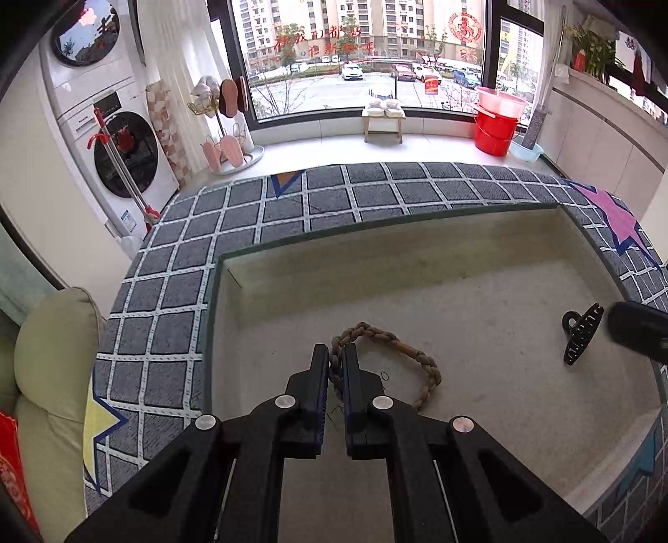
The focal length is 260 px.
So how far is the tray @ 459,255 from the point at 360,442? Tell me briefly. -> Around 14.9 cm, point to point.
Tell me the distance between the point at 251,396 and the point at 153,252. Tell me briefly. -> I get 18.8 cm.
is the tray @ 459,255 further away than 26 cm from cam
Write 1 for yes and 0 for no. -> 0
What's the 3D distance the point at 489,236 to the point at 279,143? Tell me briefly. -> ~183.9 cm
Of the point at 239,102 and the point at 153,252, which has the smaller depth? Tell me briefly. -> Looks like the point at 153,252.
